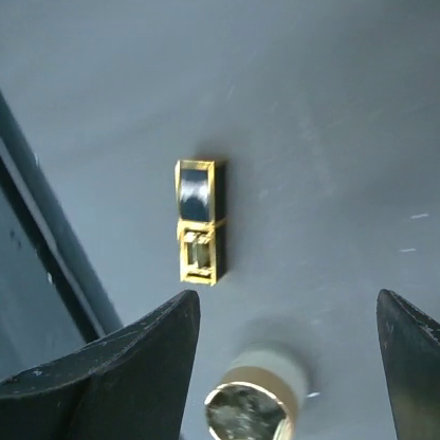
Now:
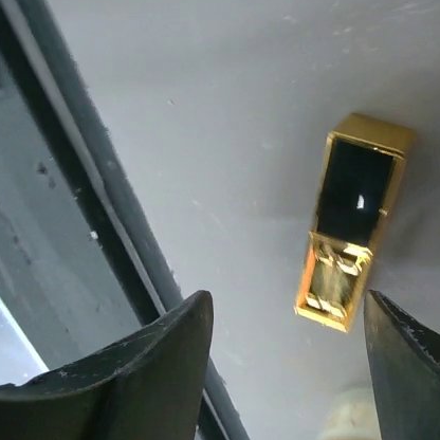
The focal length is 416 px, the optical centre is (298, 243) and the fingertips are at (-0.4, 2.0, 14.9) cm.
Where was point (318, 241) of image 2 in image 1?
[184, 229]
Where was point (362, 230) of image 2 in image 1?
[203, 214]
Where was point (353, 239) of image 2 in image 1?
[201, 221]
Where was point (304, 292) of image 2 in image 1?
[186, 265]
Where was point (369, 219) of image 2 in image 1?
[205, 207]
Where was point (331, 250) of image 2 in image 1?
[191, 231]
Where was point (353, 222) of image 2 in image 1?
[198, 211]
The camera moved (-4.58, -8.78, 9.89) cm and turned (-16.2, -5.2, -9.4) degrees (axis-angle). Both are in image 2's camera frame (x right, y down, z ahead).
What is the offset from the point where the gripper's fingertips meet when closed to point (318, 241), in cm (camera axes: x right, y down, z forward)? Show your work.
Match in image 1: (184, 229)
Lens distortion: small
With the camera's turn undone = (184, 229) rotated by (16.2, 5.2, 9.4) degrees = (232, 92)
Disparity in y = 92 − 241 = -149 px
Pixels from centre = 92 − 243 = -151 px
Depth = (focal length × move down − pixels from centre × move ahead) / disparity = (416 × (-8.78) − (-151) × 9.89) / (-149) = (-3652.48 − (-1493.39)) / (-149) = -2159.09 / (-149) = 14.5 cm
Right of the camera = (x − centre x) × depth / focal length = (318 − 298) × 14.5 / 416 = 0.7 cm
Down from the camera = (y − centre y) × depth / focal length = (241 − 243) × 14.5 / 416 = -0.1 cm
Offset = (right, down, depth) − fingertips = (0.7, -0.1, 14.5) − (-0.4, 2.0, 14.9) = (1.1, -2.1, -0.4) cm
Would closing now pinch that exact spot? maybe
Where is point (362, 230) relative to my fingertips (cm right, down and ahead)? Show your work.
Match in image 1: (203, 214)
Lens distortion: small
With the camera's turn undone = (203, 214) rotated by (16.2, 5.2, 9.4) degrees = (253, 79)
Disparity in y = 79 − 230 = -151 px
Pixels from centre = 79 − 243 = -164 px
Depth = (focal length × move down − pixels from centre × move ahead) / disparity = (416 × (-8.78) − (-164) × 9.89) / (-151) = (-3652.48 − (-1621.96)) / (-151) = -2030.52 / (-151) = 13.4 cm
Right of the camera = (x − centre x) × depth / focal length = (362 − 298) × 13.4 / 416 = 2.1 cm
Down from the camera = (y − centre y) × depth / focal length = (230 − 243) × 13.4 / 416 = -0.4 cm
Offset = (right, down, depth) − fingertips = (2.1, -0.4, 13.4) − (-0.4, 2.0, 14.9) = (2.5, -2.4, -1.5) cm
Would closing now pinch that exact spot? no
